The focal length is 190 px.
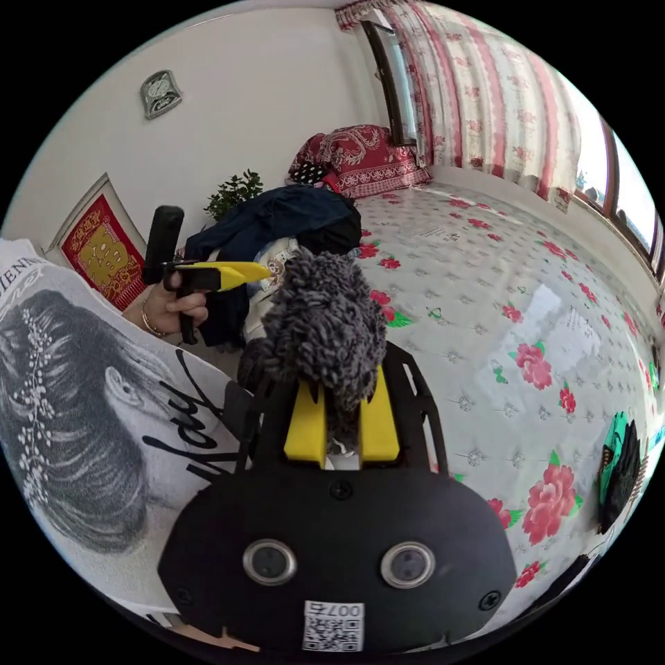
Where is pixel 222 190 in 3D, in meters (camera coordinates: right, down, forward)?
(-0.794, -1.055, 1.001)

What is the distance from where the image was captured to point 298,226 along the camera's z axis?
673mm

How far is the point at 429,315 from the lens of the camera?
0.55m

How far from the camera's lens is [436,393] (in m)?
0.41

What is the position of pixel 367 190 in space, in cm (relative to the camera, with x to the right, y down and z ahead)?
(29.1, -126.7, 135.8)

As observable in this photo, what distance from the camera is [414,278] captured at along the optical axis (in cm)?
66.5

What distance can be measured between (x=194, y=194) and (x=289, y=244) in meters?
1.38

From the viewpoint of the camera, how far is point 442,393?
0.41 meters

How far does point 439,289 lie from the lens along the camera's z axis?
60.9 centimetres

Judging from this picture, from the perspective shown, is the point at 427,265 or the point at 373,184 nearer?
the point at 427,265

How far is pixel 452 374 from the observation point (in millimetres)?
428

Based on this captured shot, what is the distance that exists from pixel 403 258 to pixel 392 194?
111.1 cm

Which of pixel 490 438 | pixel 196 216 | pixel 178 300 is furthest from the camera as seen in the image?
pixel 196 216

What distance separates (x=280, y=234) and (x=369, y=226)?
1.940ft

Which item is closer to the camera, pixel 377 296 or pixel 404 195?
pixel 377 296

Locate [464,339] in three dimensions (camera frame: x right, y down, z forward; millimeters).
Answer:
(374, 1, 479)

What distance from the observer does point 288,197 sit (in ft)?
2.17

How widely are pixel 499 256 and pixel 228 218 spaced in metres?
1.27

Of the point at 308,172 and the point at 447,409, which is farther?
the point at 308,172

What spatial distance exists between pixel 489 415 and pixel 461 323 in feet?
0.93

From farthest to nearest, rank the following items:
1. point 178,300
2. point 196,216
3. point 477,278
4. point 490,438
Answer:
1. point 196,216
2. point 477,278
3. point 490,438
4. point 178,300

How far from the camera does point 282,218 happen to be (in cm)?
65.0

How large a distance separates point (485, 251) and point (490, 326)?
512 millimetres
